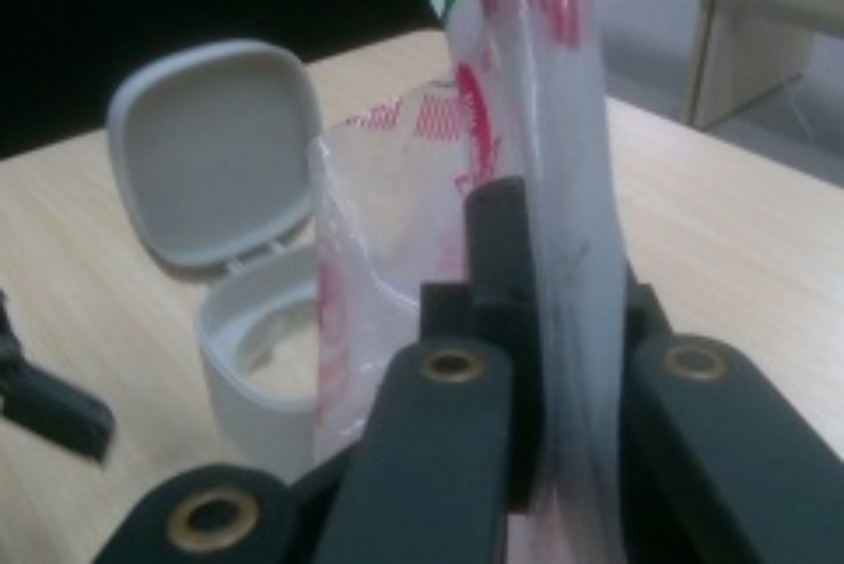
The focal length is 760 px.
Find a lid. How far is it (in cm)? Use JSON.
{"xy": [215, 117], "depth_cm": 25.9}
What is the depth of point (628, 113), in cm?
61.1
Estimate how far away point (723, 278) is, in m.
0.439
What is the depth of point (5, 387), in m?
0.245
